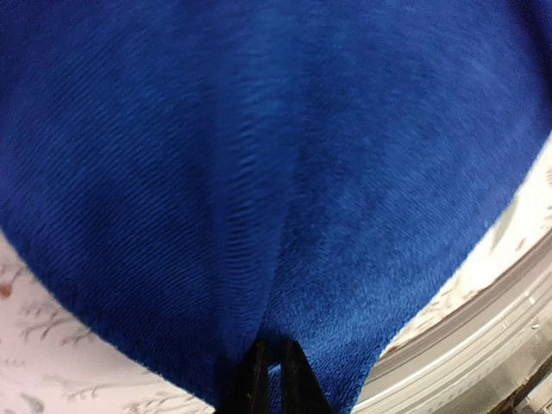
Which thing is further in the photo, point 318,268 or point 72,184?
point 318,268

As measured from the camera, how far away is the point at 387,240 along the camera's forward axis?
0.085 metres

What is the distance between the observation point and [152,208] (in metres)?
0.068

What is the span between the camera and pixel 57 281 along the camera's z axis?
6.6cm

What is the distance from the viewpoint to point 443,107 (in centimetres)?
7.6

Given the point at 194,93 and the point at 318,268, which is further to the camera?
the point at 318,268

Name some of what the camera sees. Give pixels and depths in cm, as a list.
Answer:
- towel (276, 172): 7.1 cm

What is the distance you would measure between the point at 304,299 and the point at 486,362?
0.220 metres

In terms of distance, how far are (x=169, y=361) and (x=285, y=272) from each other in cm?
5.2

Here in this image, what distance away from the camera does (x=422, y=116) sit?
7.5cm

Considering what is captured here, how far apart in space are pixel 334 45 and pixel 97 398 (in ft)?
0.524

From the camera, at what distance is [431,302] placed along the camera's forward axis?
0.352ft

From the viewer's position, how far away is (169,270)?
0.246 ft

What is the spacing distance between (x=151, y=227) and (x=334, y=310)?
0.202 ft

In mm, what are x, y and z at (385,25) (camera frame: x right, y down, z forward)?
(29, -47, 64)

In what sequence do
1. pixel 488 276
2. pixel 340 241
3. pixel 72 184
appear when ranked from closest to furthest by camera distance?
1. pixel 72 184
2. pixel 340 241
3. pixel 488 276

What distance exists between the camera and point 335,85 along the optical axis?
68mm

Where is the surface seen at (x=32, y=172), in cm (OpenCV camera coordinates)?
(-5.9, -0.7, 5.5)
